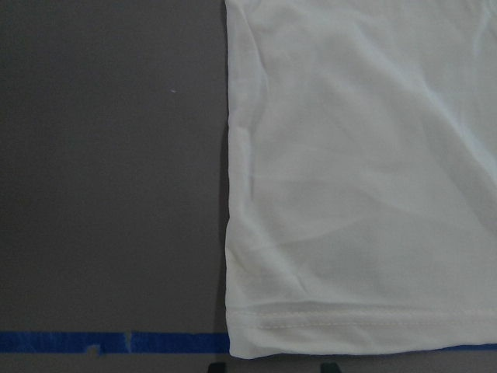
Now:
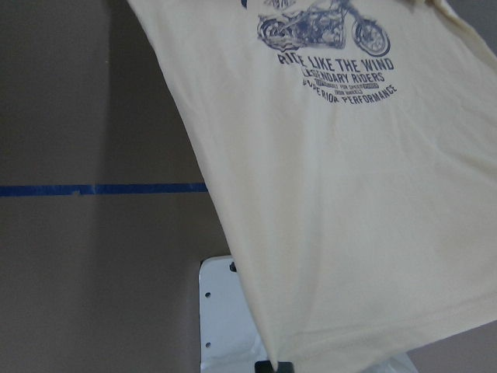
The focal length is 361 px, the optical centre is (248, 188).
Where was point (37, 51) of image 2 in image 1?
[52, 76]
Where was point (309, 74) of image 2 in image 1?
out of view
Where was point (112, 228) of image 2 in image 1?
out of view
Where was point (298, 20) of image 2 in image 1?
out of view
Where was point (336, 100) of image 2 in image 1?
out of view
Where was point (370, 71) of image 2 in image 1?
out of view
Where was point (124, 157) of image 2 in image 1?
[192, 276]
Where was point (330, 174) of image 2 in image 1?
out of view
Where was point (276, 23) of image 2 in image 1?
out of view
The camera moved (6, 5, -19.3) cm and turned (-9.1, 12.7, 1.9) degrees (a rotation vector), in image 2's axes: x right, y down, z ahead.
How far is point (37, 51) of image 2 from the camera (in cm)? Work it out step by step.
In image 1: (52, 76)
Lens distortion: small
Without the rotation = (52, 76) rotated by (9.1, -12.7, -1.9) degrees = (-95, -8)
Parallax in x = -95 - 37 = -132 px
Pixels from centre = -95 - 248 = -343 px
Depth = (focal length * move right - pixels from centre * move ahead) / parallax = (361 * 6 - (-343) * (-19.3)) / (-132) = (2166 - 6619.9) / (-132) = -4453.9 / (-132) = 33.7 cm
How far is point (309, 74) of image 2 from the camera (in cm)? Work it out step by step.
In image 1: out of view, so can't triangulate
Estimated depth: about 36.9 cm
